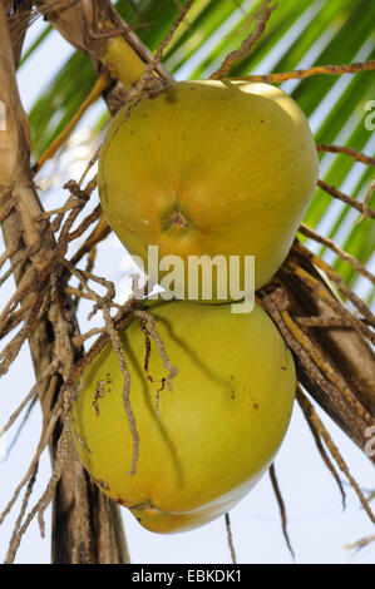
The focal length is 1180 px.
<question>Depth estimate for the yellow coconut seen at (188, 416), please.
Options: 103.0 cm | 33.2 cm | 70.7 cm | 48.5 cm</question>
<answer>103.0 cm</answer>
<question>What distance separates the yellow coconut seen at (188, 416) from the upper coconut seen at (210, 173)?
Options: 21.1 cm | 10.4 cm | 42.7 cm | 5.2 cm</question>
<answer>21.1 cm</answer>
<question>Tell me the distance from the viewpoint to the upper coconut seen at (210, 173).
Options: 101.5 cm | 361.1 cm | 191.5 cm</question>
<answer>101.5 cm</answer>
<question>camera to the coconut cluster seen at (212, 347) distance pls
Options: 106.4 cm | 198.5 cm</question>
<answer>106.4 cm</answer>
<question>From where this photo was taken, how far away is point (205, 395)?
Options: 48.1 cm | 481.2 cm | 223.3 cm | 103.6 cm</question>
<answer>103.6 cm</answer>
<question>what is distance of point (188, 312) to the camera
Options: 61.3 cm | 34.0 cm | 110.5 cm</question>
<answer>110.5 cm</answer>
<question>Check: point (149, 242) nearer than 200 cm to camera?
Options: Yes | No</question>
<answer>Yes</answer>
